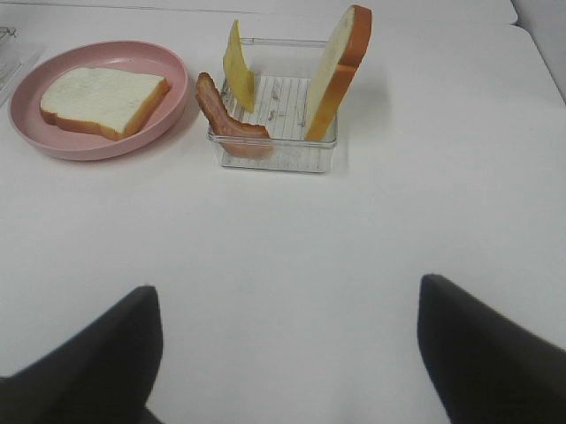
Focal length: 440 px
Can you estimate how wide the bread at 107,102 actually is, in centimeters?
roughly 13.7 centimeters

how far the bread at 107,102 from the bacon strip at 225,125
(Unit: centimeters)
roughly 15.9 centimeters

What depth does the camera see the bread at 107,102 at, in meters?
roughly 0.515 meters

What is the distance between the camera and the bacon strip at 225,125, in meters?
roughly 0.457 meters

